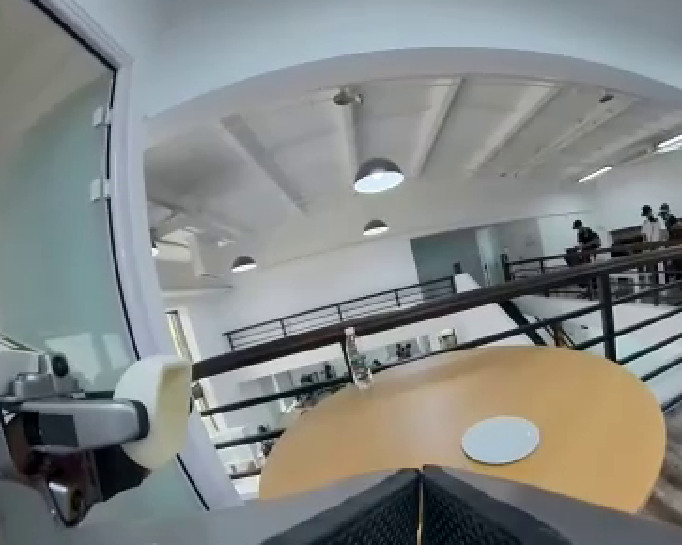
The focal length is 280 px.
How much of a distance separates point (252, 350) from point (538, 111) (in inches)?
216.22

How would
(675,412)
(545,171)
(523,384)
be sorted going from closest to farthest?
(523,384), (675,412), (545,171)

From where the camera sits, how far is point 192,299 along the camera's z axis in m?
6.52

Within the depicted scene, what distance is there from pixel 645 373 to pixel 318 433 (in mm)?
2087

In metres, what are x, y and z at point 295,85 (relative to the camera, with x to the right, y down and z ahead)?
(-0.264, -0.937, 1.388)

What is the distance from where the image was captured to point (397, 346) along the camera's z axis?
20.806 ft

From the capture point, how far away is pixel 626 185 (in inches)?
183.74

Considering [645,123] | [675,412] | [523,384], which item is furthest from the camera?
[645,123]

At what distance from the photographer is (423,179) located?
6663 millimetres

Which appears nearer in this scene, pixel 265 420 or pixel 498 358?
pixel 498 358

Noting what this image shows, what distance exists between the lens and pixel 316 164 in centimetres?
532.6

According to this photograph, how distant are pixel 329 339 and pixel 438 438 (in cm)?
70.0

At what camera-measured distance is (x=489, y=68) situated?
4.188ft

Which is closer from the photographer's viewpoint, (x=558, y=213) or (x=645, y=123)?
(x=645, y=123)

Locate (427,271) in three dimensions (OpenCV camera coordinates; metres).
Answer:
(2.083, -0.060, 6.753)

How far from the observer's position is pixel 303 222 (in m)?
6.94

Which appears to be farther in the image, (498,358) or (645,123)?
(645,123)

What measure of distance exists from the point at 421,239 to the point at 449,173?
1.80 m

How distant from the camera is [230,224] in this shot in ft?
20.29

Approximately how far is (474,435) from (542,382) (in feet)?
0.97

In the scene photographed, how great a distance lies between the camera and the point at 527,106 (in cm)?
385.7

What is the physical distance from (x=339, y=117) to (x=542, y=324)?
12.802ft

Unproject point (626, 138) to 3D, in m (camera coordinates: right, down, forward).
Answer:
(5.614, -3.237, 3.894)
